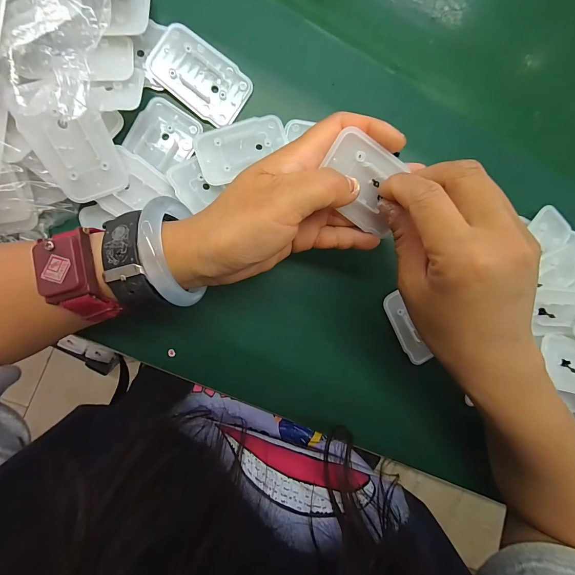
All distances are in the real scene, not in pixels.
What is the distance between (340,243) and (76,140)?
18.4 cm

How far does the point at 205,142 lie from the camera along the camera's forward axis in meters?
0.225

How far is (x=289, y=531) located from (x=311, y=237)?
17.7cm

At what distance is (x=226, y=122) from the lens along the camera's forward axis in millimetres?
231

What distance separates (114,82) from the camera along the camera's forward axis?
20.4 cm

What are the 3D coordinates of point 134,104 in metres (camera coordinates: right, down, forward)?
(-0.103, -0.122, 0.204)

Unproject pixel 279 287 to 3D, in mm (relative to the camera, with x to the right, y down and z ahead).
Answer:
(-7, 0, 251)

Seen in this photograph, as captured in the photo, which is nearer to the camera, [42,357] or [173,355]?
[173,355]

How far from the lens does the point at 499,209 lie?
140 mm

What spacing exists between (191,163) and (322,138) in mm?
106

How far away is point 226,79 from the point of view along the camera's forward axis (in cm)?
22.7

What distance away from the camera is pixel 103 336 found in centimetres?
23.3

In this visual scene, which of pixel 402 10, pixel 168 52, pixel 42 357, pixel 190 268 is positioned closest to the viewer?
pixel 190 268

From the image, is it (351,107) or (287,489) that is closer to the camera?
(287,489)

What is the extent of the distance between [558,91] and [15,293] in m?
1.089

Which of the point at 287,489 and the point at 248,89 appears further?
the point at 248,89

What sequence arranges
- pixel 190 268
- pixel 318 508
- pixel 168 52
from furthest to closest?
1. pixel 168 52
2. pixel 318 508
3. pixel 190 268

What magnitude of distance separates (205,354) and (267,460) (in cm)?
9.4

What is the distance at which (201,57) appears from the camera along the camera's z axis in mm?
221

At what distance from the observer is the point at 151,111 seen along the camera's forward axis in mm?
223

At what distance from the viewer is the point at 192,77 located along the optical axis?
223 mm

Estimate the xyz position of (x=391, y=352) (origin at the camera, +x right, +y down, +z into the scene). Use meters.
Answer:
(0.090, 0.056, 0.262)

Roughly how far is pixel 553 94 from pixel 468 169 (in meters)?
0.917
